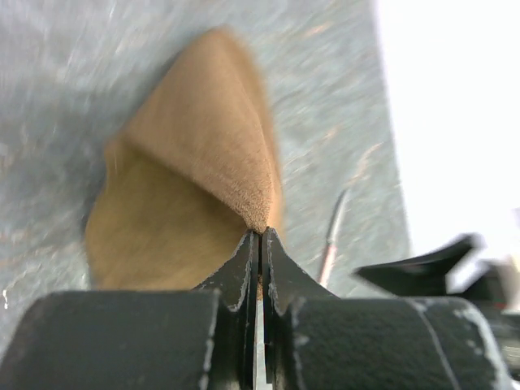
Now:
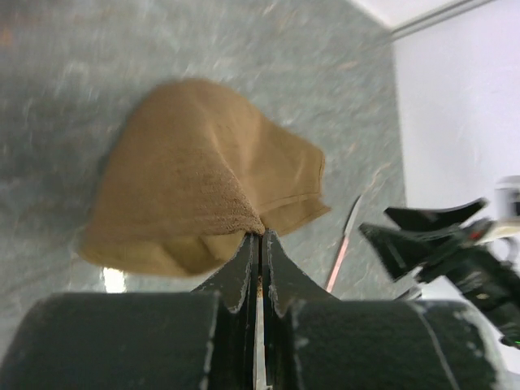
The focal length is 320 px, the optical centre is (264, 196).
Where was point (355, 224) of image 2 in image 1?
[342, 226]
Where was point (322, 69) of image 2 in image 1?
[283, 38]
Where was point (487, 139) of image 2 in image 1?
[491, 105]
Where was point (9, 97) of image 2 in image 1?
out of view
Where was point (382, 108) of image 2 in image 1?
[365, 79]
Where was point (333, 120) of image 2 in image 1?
[304, 102]
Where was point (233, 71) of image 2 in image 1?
[149, 55]
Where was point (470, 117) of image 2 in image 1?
[471, 80]
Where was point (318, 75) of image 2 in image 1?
[278, 46]
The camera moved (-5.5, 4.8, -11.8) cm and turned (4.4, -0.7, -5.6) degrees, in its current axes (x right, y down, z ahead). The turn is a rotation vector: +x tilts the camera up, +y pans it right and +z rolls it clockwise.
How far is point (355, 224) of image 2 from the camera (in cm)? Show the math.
Same point in image 1: (342, 226)
Lens distortion: small
Corrected for the turn = (342, 226) rotated by (-4.4, 0.7, 5.6) degrees = (342, 259)
Parallax in y = 259 − 224 = 35 px
Pixels from centre = 259 − 196 = 63 px
Depth = (focal length × move down − pixels from centre × move ahead) / parallax = (320 × 4.8 − 63 × (-11.8)) / 35 = (1536 − (-743.4)) / 35 = 2279.4 / 35 = 65.1 cm
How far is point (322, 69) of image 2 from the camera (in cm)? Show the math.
Same point in image 1: (283, 38)
Lens distortion: small
Corrected for the turn = (283, 38) rotated by (-4.4, 0.7, 5.6) degrees = (300, 70)
Parallax in x = 300 − 322 = -22 px
Pixels from centre = 300 − 264 = 36 px
Depth = (focal length × move right − pixels from centre × move ahead) / parallax = (320 × (-5.5) − 36 × (-11.8)) / (-22) = (-1760 − (-424.8)) / (-22) = -1335.2 / (-22) = 60.7 cm
